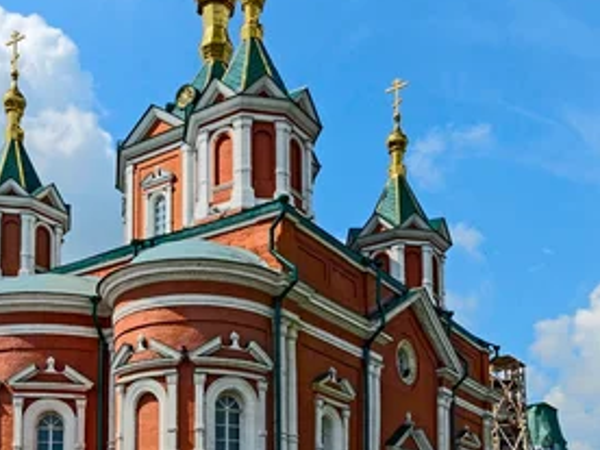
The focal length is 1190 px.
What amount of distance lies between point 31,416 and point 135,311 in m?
3.59

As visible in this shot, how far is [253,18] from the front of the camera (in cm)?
3148

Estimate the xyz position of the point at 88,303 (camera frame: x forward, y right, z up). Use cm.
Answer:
(2616, -471, -174)

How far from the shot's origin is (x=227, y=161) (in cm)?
2917

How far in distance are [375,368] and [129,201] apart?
340 inches

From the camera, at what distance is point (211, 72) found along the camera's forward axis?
32894mm

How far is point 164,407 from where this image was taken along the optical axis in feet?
76.4

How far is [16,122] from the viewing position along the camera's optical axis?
36.1 meters

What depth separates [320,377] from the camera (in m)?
26.3

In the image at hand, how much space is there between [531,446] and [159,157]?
28.2 metres

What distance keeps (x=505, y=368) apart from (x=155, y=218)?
25.3 m

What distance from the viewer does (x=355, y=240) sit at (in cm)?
3899

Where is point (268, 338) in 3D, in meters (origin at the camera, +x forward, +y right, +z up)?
(24.71, -0.66, -2.35)

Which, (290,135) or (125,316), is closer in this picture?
(125,316)

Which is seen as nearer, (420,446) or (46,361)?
(46,361)

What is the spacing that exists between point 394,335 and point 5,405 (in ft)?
33.8

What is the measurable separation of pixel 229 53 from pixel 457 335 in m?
10.9

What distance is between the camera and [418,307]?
32.0 meters

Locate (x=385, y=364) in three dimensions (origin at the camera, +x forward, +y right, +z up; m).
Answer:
(29.92, 2.15, -3.49)

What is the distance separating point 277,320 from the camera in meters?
24.9

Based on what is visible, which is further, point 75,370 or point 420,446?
point 420,446
